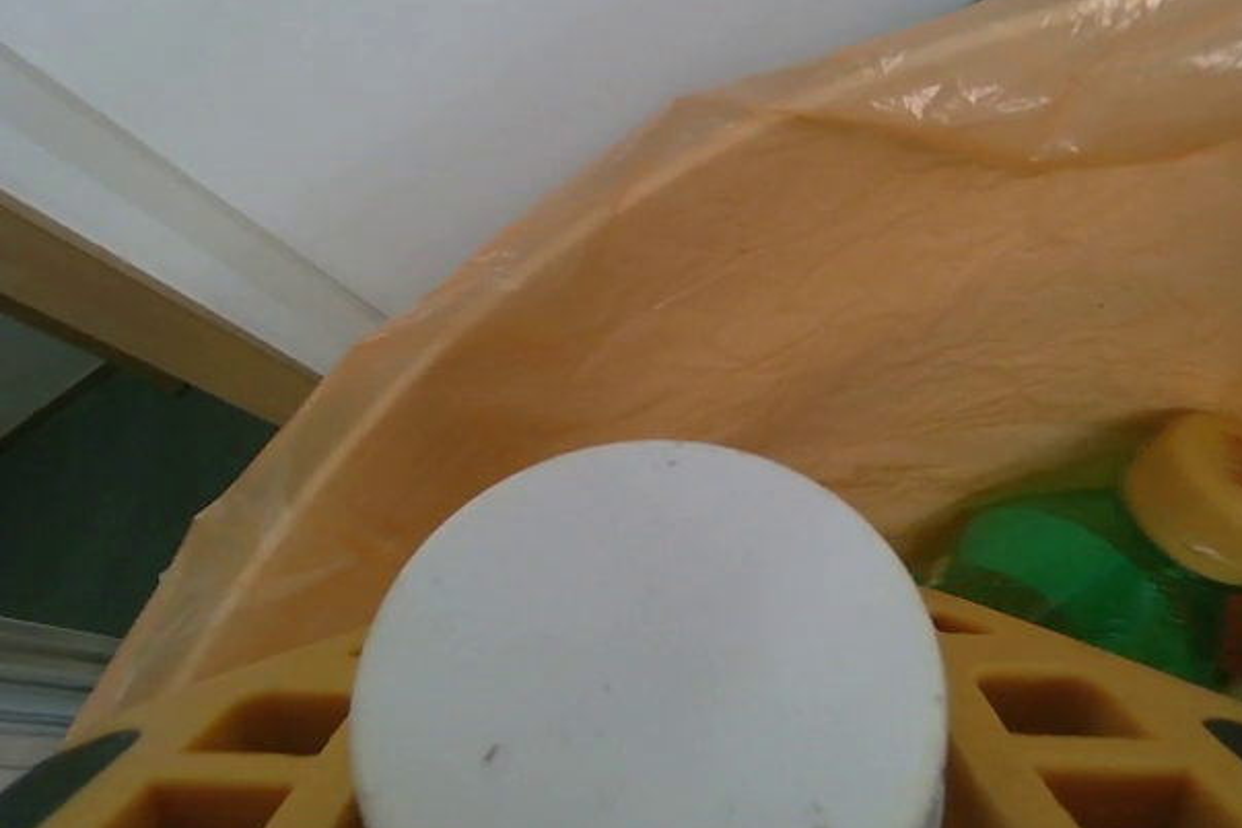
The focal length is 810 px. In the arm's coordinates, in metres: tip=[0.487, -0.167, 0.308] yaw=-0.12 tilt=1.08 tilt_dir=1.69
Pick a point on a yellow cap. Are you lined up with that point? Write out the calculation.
Yellow cap: at (1220, 497)
Spot straight below the gripper: (657, 629)
Gap right in the image ≈ 0.078 m
Gap up in the image ≈ 0.034 m
Image right, in the arm's axes = (cos(yaw), sin(yaw)) = (cos(-0.12), sin(-0.12)) = (0.993, -0.120)
Image up, in the arm's axes = (-sin(yaw), cos(yaw)) = (0.120, 0.993)
Move = gap right · image right + gap up · image up = 0.078 · (0.993, -0.120) + 0.034 · (0.120, 0.993) = (0.082, 0.024) m
Target = tip + move = (0.487, -0.167) + (0.082, 0.024) = (0.569, -0.143) m
Distance to move = √(0.082² + 0.024²) = 0.085 m
Lined up (within 0.02 m)? 0.085 ≥ 0.02, so no
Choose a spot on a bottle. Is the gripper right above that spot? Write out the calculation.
Bottle: at (1133, 569)
Spot straight below the gripper: (657, 629)
Gap right in the image ≈ 0.061 m
Gap up in the image ≈ 0.026 m
Image right, in the arm's axes = (cos(yaw), sin(yaw)) = (cos(-0.12), sin(-0.12)) = (0.993, -0.120)
Image up, in the arm's axes = (-sin(yaw), cos(yaw)) = (0.120, 0.993)
Move = gap right · image right + gap up · image up = 0.061 · (0.993, -0.120) + 0.026 · (0.120, 0.993) = (0.064, 0.018) m
Target = tip + move = (0.487, -0.167) + (0.064, 0.018) = (0.551, -0.149) m
Distance to move = √(0.064² + 0.018²) = 0.066 m
Lined up (within 0.02 m)? 0.066 ≥ 0.02, so no
